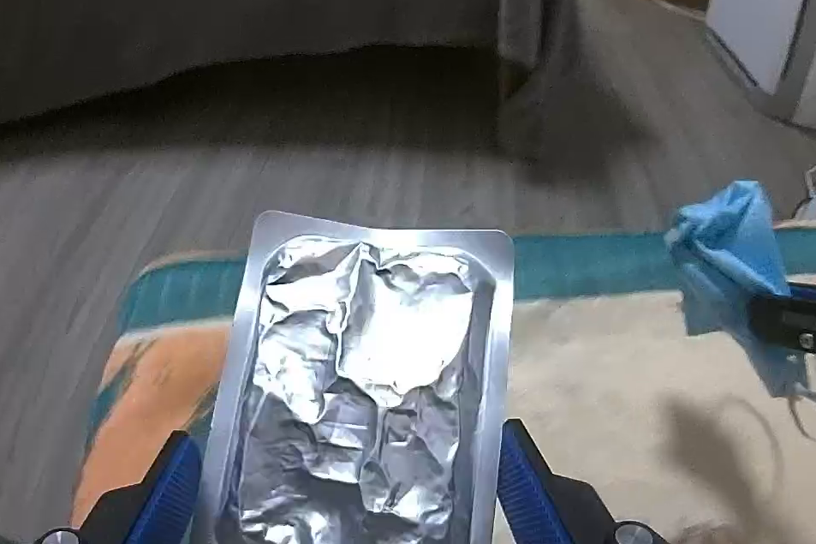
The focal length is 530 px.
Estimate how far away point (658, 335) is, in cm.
24.9
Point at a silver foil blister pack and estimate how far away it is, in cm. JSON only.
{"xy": [360, 403], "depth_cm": 11.4}
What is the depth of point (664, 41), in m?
0.994
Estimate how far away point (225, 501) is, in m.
0.111
